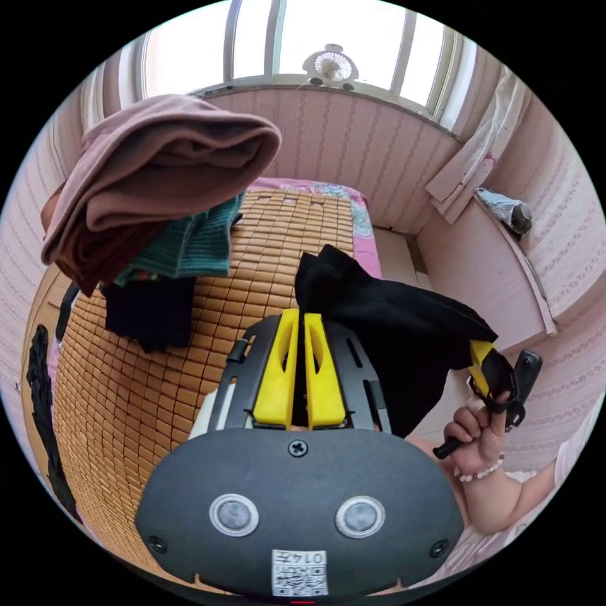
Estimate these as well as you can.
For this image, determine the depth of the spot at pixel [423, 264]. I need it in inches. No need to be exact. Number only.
52
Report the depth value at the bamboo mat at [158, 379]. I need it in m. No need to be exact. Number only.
0.23
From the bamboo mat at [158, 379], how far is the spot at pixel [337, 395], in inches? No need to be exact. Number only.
13
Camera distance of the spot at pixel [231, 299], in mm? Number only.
312
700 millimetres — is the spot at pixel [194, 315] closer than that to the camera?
yes
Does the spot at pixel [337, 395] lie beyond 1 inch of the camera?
yes
